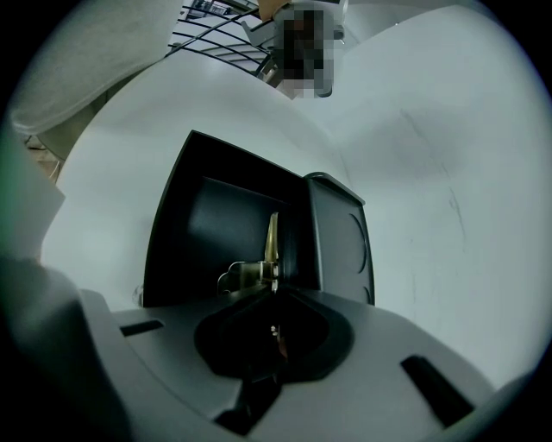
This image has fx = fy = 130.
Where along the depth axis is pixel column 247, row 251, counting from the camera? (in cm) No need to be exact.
14 centimetres.
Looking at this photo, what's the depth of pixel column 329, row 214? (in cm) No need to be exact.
14 centimetres.
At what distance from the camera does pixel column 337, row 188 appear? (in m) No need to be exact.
0.15 metres.
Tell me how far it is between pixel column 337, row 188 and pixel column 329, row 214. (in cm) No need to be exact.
4 centimetres.
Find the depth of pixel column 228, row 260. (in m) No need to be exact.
0.12 metres.
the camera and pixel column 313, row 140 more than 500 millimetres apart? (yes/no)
No.
